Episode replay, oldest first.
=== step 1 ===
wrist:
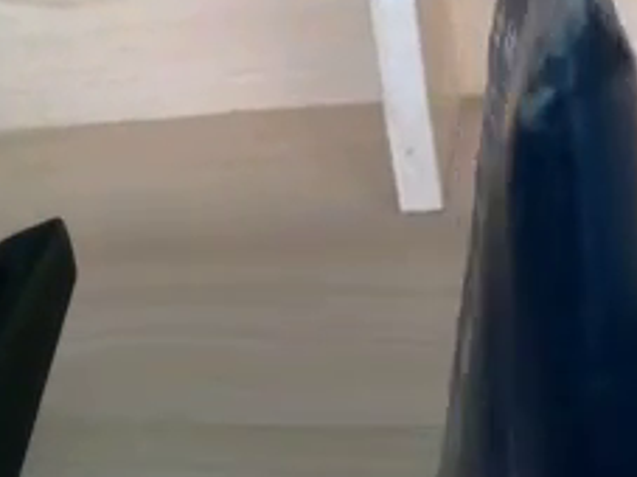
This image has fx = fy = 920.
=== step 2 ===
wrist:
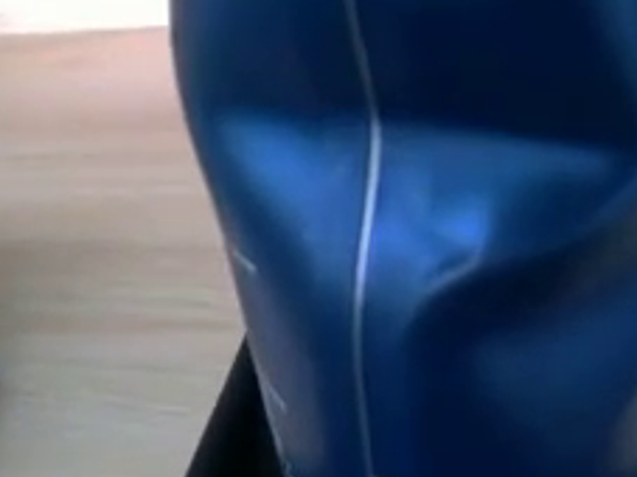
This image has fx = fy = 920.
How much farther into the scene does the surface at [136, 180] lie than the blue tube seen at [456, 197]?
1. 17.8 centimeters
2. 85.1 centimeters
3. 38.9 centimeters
3
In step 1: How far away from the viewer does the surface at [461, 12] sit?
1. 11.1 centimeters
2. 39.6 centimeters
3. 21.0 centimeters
2
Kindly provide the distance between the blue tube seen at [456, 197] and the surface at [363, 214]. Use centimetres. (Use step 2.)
0.5 centimeters
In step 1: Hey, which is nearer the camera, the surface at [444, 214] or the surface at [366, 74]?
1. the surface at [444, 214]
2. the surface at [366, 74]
1
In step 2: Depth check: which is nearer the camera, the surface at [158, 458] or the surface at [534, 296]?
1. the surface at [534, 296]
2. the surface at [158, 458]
1
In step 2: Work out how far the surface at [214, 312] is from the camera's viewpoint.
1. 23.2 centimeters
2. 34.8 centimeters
2
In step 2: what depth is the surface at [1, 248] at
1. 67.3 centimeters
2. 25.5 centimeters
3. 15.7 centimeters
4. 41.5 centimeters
4
